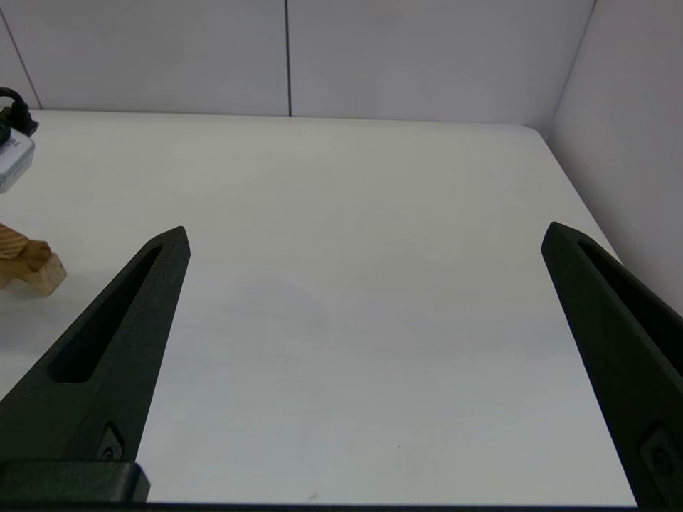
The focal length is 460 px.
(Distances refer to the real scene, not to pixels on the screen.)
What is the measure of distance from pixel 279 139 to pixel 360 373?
0.397m

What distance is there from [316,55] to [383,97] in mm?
109

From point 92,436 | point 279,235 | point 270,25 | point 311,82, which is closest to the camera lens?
point 92,436

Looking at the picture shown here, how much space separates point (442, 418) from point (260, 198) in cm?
31.6

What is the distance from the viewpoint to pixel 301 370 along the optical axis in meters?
0.352

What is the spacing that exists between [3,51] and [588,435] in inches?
32.29

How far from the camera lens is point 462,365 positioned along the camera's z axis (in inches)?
14.23

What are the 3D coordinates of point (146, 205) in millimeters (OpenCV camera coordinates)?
(-220, -57, 509)

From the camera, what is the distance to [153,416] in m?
0.315

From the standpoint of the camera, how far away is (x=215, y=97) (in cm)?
65.8

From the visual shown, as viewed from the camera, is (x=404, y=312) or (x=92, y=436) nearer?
(x=92, y=436)

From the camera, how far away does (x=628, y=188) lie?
50.0 cm

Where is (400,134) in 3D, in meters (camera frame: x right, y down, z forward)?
(0.083, -0.174, 0.662)

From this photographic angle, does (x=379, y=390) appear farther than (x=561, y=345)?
No

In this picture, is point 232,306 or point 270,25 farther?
point 270,25

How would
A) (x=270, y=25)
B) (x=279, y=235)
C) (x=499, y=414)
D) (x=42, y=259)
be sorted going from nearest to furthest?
1. (x=499, y=414)
2. (x=42, y=259)
3. (x=279, y=235)
4. (x=270, y=25)

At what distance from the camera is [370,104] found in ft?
2.169

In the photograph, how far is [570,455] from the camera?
0.310 metres

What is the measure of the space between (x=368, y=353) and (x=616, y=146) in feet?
1.255

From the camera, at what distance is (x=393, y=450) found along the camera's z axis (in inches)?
12.07

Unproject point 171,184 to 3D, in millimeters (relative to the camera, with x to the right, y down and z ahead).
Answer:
(-205, -86, 544)

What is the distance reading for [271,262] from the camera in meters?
0.444

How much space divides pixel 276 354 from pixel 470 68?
48.0 centimetres
